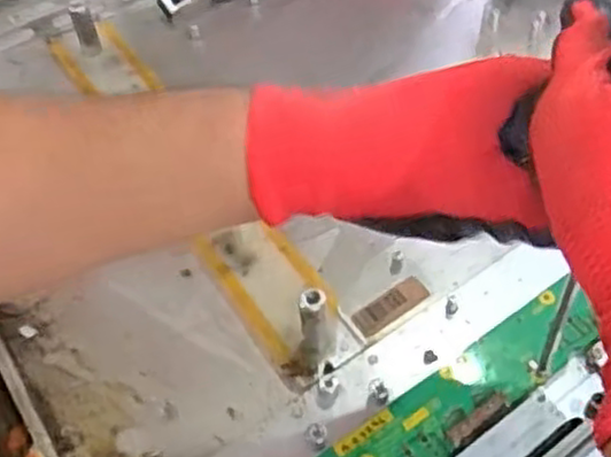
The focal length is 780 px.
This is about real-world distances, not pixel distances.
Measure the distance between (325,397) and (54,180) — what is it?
0.22 metres

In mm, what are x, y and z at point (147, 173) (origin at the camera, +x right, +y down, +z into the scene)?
(-58, -21, 297)

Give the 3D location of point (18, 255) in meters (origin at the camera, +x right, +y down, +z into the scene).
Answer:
(-0.105, 0.009, 0.306)

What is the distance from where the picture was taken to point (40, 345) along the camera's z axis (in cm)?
49.3

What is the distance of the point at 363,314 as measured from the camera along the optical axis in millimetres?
489

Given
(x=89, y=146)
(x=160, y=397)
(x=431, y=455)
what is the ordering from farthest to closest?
1. (x=160, y=397)
2. (x=431, y=455)
3. (x=89, y=146)

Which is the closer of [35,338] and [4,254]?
[4,254]

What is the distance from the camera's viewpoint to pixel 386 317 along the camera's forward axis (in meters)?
0.49

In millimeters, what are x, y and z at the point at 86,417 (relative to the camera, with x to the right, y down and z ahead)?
(-120, 104, 464)

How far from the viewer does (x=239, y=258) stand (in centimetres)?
51.2

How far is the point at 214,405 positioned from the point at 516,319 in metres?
0.18

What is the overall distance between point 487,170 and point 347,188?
54 millimetres

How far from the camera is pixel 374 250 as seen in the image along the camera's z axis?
1.686 feet

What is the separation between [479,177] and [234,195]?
0.311 feet

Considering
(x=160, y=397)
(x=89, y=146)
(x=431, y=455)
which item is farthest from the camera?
(x=160, y=397)

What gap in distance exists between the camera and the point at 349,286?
501 mm

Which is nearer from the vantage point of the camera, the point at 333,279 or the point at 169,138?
the point at 169,138

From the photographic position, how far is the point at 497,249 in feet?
1.65

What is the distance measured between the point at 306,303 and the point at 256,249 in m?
0.09

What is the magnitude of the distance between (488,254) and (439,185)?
227 millimetres

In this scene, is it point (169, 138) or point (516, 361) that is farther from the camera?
point (516, 361)

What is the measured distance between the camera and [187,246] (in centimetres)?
51.8

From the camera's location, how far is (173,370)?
0.48m
